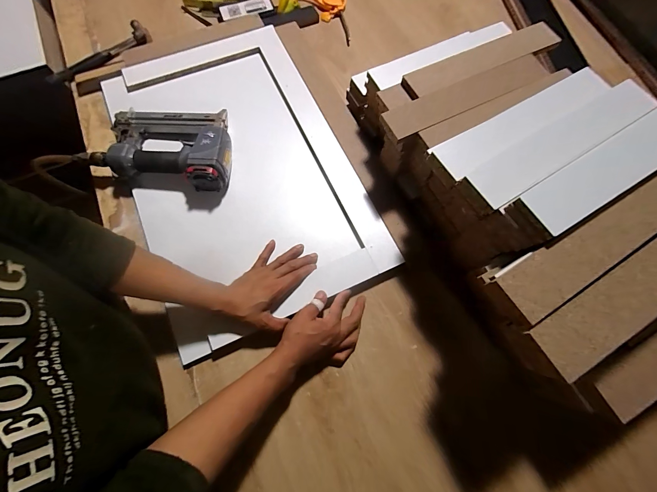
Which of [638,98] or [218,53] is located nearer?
[638,98]

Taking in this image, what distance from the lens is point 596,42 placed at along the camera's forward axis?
2.367ft

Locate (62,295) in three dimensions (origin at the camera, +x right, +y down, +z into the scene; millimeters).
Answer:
(-227, 42, 251)

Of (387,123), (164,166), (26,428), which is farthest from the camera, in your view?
(164,166)

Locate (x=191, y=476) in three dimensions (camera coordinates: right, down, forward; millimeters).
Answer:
(-126, 213, 272)

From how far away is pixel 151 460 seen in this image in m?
0.28

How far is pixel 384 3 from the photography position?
0.72 m

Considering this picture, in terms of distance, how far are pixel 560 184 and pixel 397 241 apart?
8.93 inches

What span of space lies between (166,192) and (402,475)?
0.59 meters

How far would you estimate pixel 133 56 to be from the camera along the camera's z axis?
0.63 meters

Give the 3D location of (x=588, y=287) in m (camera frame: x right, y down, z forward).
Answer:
(0.249, 0.040, 0.282)

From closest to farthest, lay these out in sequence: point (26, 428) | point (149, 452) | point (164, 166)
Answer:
point (26, 428)
point (149, 452)
point (164, 166)

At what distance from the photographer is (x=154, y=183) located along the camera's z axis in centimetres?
53.3

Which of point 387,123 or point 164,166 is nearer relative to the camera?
point 387,123

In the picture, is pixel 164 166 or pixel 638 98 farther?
pixel 164 166

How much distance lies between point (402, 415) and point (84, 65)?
90.6cm

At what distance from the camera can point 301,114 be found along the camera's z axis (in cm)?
59.4

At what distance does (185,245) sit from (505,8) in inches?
36.39

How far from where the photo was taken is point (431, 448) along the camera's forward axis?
0.42 m

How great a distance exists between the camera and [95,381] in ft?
0.88

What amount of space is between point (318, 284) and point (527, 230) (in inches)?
11.33

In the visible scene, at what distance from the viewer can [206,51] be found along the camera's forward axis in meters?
0.64

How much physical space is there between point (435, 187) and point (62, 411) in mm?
481
